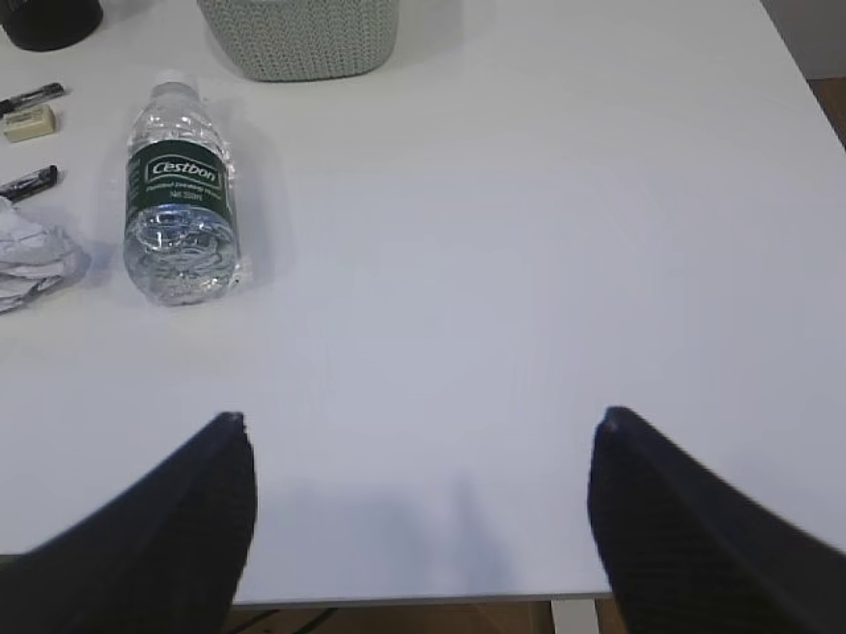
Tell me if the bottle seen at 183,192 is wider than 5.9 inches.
Nope.
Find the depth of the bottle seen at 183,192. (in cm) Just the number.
36.9
